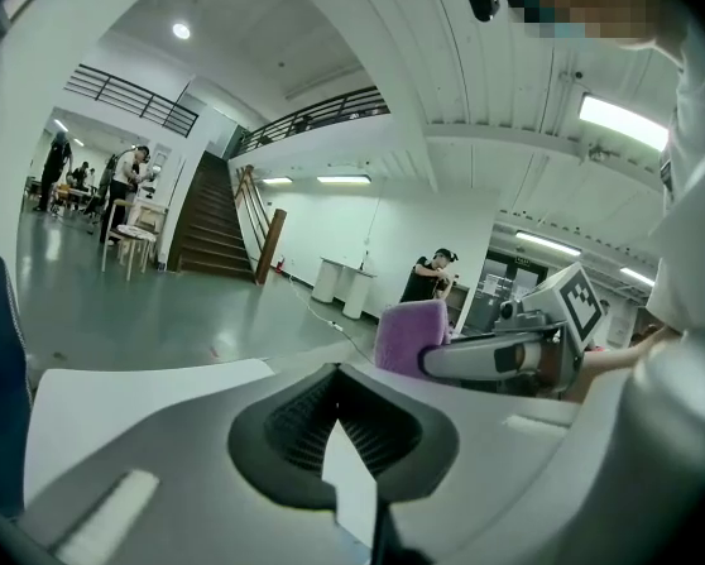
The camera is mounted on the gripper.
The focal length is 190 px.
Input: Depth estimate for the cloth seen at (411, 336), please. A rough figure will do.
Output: roughly 15 centimeters
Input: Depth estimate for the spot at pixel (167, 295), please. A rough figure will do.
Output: roughly 129 centimeters
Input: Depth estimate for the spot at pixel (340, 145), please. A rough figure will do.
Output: roughly 253 centimeters
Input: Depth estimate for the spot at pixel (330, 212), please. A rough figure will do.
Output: roughly 390 centimeters
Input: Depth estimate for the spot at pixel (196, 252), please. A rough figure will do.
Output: roughly 222 centimeters
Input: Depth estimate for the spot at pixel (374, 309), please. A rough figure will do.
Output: roughly 331 centimeters
